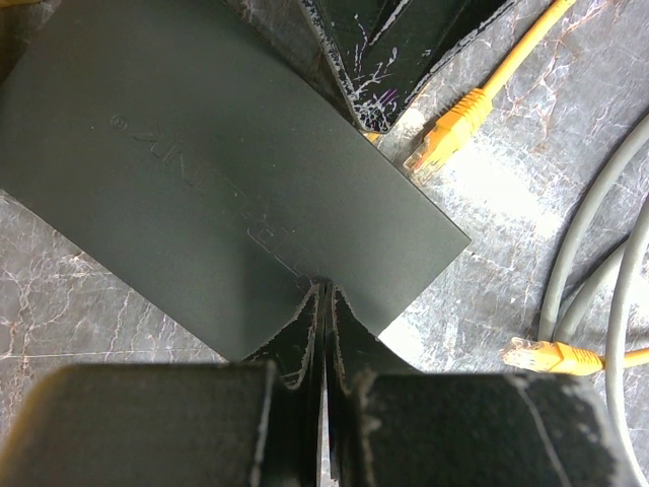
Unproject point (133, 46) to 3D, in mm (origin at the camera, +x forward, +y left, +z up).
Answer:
(131, 66, 66)

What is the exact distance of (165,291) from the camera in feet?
0.490

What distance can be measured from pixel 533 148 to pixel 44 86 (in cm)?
18.8

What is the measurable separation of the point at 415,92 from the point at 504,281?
0.101m

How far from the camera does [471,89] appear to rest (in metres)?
0.163

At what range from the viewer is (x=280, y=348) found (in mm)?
88

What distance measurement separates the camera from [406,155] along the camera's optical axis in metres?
0.167

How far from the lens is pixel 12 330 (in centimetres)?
17.6

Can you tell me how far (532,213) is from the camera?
6.93 inches

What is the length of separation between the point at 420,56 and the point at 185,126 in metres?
0.081

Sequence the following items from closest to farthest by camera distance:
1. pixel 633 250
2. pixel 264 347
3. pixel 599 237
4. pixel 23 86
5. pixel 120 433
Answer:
pixel 120 433 → pixel 264 347 → pixel 23 86 → pixel 633 250 → pixel 599 237

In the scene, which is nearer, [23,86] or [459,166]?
[23,86]

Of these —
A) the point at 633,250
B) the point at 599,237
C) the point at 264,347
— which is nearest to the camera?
the point at 264,347

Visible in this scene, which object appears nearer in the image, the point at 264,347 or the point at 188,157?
the point at 264,347

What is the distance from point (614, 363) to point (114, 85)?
224 millimetres

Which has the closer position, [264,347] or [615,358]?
[264,347]

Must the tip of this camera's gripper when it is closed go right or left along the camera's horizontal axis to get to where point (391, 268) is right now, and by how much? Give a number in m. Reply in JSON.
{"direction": "right", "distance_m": 0.025}

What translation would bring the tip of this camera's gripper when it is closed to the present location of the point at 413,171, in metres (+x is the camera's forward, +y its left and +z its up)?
(0.006, -0.034, 0.047)

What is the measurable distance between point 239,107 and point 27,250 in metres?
0.115

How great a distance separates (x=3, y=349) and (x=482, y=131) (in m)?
0.233

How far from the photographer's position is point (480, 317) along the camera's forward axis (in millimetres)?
186

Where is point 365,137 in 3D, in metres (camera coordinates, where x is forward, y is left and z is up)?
(0.143, -0.013, 0.039)

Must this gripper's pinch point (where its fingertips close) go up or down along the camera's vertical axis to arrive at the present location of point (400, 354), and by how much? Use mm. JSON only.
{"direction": "down", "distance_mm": 33}

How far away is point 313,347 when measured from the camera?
91 mm

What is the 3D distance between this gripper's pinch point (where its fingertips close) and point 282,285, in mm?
17

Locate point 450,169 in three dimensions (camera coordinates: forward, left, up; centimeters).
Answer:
(17.0, -5.2, 3.2)

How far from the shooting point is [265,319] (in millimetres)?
154
